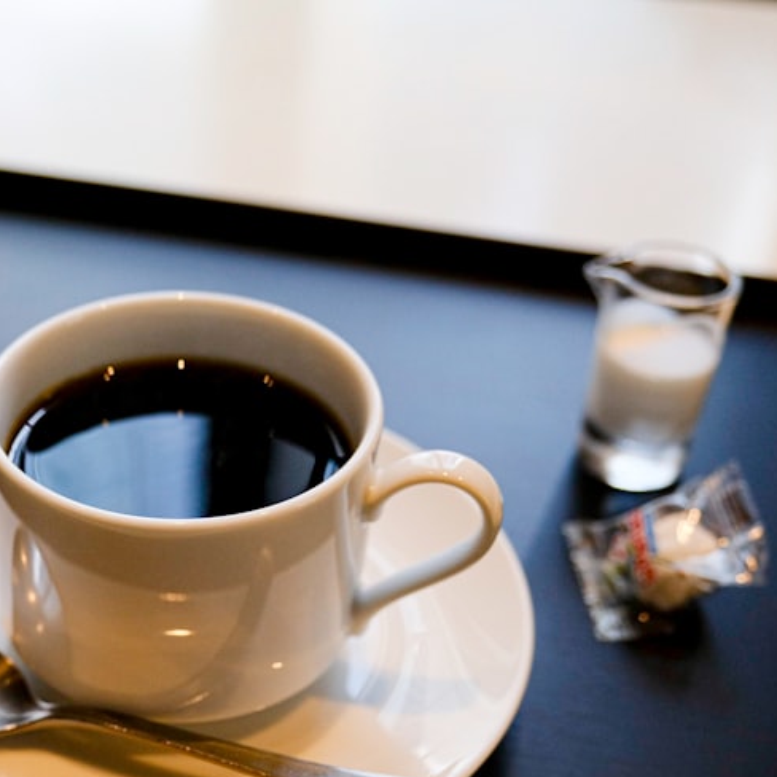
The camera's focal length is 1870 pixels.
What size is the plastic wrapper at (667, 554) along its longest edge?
around 4.5 cm
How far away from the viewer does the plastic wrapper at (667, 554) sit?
I'd estimate 43.2 cm.
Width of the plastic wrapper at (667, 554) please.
I'd estimate 2.5 cm.
